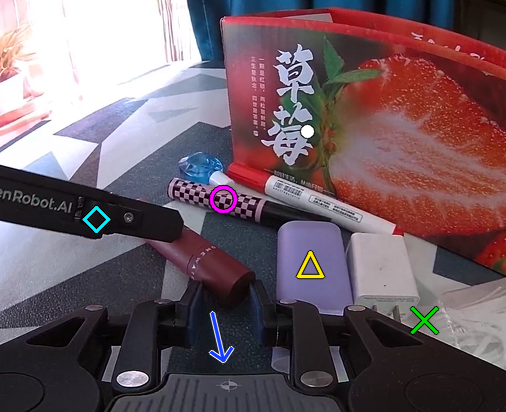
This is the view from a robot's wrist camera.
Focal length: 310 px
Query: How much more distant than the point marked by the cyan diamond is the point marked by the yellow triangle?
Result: ~0.057 m
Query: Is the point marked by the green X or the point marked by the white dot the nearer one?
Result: the point marked by the green X
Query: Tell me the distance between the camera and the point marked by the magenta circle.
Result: ~0.218 m
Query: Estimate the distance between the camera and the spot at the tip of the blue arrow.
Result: ~0.142 m
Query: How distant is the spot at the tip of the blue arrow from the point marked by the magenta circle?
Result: ~0.111 m
